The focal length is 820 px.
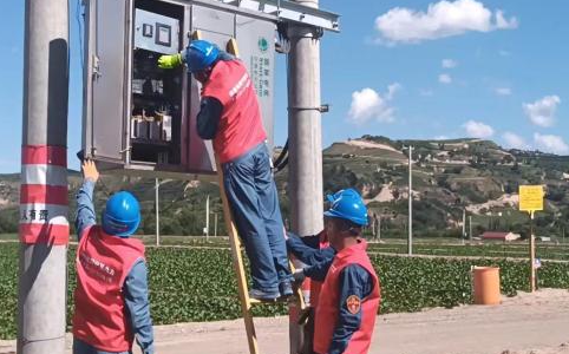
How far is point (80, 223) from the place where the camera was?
20.2 feet

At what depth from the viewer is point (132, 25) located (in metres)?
6.73

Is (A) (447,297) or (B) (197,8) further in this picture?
(A) (447,297)

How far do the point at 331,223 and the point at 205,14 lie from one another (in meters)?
2.32

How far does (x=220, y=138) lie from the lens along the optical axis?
21.1 ft

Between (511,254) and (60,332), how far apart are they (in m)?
54.9

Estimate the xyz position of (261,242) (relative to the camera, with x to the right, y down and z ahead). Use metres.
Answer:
(-0.18, 0.50, 6.33)

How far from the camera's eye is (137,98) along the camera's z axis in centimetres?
703

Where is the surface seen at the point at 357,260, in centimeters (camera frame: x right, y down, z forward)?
(53, 61, 603)

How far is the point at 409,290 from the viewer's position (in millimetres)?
27202

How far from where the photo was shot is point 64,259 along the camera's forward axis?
21.3ft

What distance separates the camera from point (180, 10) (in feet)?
23.7

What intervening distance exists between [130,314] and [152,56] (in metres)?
2.41

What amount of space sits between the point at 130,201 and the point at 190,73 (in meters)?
1.60

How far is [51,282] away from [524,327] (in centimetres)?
1338

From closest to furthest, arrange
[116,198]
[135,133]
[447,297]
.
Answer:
[116,198], [135,133], [447,297]

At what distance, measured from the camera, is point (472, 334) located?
15997mm

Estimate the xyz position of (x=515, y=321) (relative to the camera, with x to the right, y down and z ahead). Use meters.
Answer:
(5.30, 3.32, 18.92)

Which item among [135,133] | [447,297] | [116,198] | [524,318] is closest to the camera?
[116,198]

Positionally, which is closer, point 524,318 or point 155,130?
point 155,130

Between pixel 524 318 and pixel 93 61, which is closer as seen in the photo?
pixel 93 61

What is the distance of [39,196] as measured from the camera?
632 cm

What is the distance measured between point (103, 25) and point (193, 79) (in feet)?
3.44
